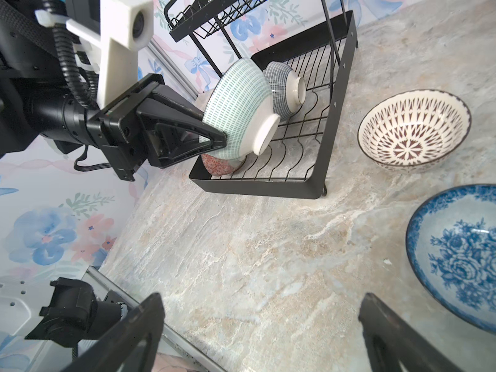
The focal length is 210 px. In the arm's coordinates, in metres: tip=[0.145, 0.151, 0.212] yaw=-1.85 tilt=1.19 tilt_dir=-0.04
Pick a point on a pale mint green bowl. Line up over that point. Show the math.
Pale mint green bowl: pixel (240, 109)
Going straight down, the gripper lands at: (360, 339)
Error right in the image: about -0.031 m
Error up in the image: about 0.168 m
Image right, in the arm's axes = (cos(yaw), sin(yaw)) = (cos(-1.85), sin(-1.85)) = (-0.276, -0.961)
Image up, in the arm's axes = (-sin(yaw), cos(yaw)) = (0.961, -0.276)
Move = error right * image right + error up * image up = -0.031 * (-0.276, -0.961) + 0.168 * (0.961, -0.276) = (0.170, -0.017) m
Target = tip + move = (0.145, 0.151) + (0.170, -0.017) = (0.315, 0.134) m
Length of the move = sqrt(0.170^2 + (-0.017)^2) = 0.171 m
Lined up already (within 0.02 m)? 0.171 >= 0.02, so no
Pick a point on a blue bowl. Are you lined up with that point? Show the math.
Blue bowl: pixel (495, 261)
Going straight down, the gripper lands at: (360, 339)
Error right in the image: about 0.143 m
Error up in the image: about 0.056 m
Image right, in the arm's axes = (cos(yaw), sin(yaw)) = (cos(-1.85), sin(-1.85)) = (-0.276, -0.961)
Image up, in the arm's axes = (-sin(yaw), cos(yaw)) = (0.961, -0.276)
Move = error right * image right + error up * image up = 0.143 * (-0.276, -0.961) + 0.056 * (0.961, -0.276) = (0.014, -0.153) m
Target = tip + move = (0.145, 0.151) + (0.014, -0.153) = (0.159, -0.002) m
Length of the move = sqrt(0.014^2 + (-0.153)^2) = 0.154 m
Lined up (within 0.02 m)? 0.154 >= 0.02, so no
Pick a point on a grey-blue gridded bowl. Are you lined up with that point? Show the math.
Grey-blue gridded bowl: pixel (285, 86)
Going straight down, the gripper lands at: (360, 339)
Error right in the image: about -0.019 m
Error up in the image: about 0.372 m
Image right, in the arm's axes = (cos(yaw), sin(yaw)) = (cos(-1.85), sin(-1.85)) = (-0.276, -0.961)
Image up, in the arm's axes = (-sin(yaw), cos(yaw)) = (0.961, -0.276)
Move = error right * image right + error up * image up = -0.019 * (-0.276, -0.961) + 0.372 * (0.961, -0.276) = (0.363, -0.084) m
Target = tip + move = (0.145, 0.151) + (0.363, -0.084) = (0.508, 0.067) m
Length of the move = sqrt(0.363^2 + (-0.084)^2) = 0.373 m
Lined up (within 0.02 m)? 0.373 >= 0.02, so no
